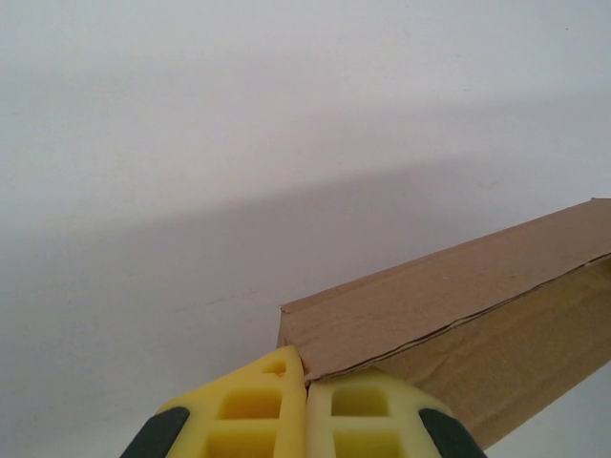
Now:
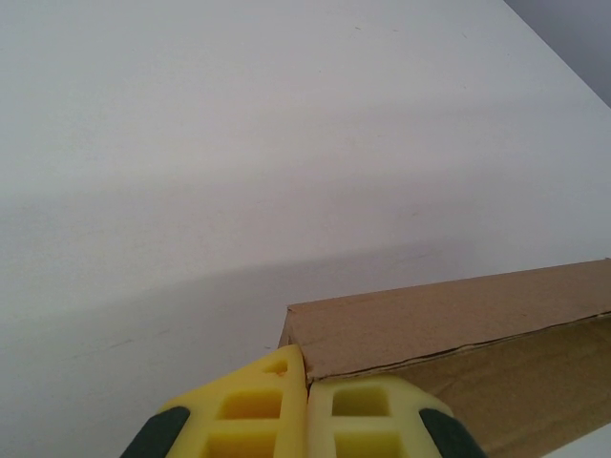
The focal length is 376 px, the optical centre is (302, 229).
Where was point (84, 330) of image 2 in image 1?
[182, 288]
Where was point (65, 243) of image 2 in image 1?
[158, 202]
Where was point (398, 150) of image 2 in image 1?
[480, 111]
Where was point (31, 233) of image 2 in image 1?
[126, 190]
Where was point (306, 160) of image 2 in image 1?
[386, 120]
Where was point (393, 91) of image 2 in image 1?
[481, 38]
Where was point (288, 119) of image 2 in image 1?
[369, 71]
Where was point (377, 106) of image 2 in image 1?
[463, 57]
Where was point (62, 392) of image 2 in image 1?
[168, 343]
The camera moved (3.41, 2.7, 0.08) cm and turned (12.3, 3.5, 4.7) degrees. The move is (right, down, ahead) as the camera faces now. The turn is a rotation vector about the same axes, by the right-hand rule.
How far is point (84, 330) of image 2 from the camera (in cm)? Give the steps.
In image 1: (182, 288)
Lens distortion: small
With the camera's turn undone = (182, 288) rotated by (-12.3, -3.5, -4.7) degrees = (157, 389)
Parallax in x = 157 - 84 = 73 px
Pixels from centre = 157 - 302 = -145 px
Depth = (focal length · move right - pixels from centre · move ahead) / parallax = (376 · 3.41 - (-145) · 0.08) / 73 = (1282.16 - (-11.6)) / 73 = 1293.76 / 73 = 17.7 cm
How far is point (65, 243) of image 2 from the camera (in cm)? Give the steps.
In image 1: (158, 202)
Lens distortion: small
With the camera's turn undone = (158, 202) rotated by (-12.3, -3.5, -4.7) degrees = (131, 297)
Parallax in x = 131 - 65 = 66 px
Pixels from centre = 131 - 302 = -171 px
Depth = (focal length · move right - pixels from centre · move ahead) / parallax = (376 · 3.41 - (-171) · 0.08) / 66 = (1282.16 - (-13.68)) / 66 = 1295.84 / 66 = 19.6 cm
